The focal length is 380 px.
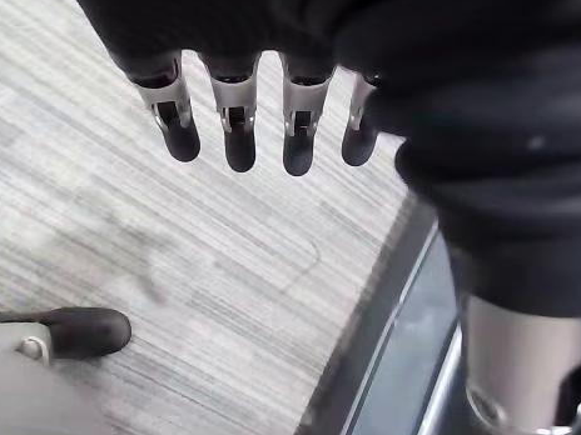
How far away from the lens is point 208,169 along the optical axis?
22.99 inches

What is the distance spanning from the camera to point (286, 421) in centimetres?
53.5

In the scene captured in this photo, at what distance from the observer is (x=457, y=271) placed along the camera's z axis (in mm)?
77

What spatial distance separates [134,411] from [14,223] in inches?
11.58

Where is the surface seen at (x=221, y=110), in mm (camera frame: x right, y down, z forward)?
(-28, -43, 161)

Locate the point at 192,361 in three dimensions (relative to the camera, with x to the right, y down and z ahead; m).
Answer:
(-0.140, 0.205, 0.518)

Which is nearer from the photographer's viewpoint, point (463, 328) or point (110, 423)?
point (463, 328)

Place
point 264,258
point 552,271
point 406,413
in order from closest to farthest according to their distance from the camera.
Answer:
point 552,271 → point 406,413 → point 264,258

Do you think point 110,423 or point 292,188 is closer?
point 110,423

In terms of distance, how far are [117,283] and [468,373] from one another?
515 millimetres

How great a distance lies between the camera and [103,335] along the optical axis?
0.48 meters

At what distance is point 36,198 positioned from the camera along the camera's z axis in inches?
19.88

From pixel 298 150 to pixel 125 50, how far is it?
0.288 feet

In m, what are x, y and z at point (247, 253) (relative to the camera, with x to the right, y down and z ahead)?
(-0.066, 0.055, 0.574)

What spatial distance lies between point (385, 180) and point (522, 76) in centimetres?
64.7

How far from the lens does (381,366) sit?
47.2cm

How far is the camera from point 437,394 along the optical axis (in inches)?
18.08

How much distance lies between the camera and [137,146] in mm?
560

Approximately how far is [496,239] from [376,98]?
0.103ft

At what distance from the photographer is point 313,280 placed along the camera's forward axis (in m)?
0.60

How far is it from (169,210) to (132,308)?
148mm

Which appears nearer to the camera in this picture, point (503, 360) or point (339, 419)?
point (503, 360)

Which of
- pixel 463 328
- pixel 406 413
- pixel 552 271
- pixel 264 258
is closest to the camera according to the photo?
pixel 552 271
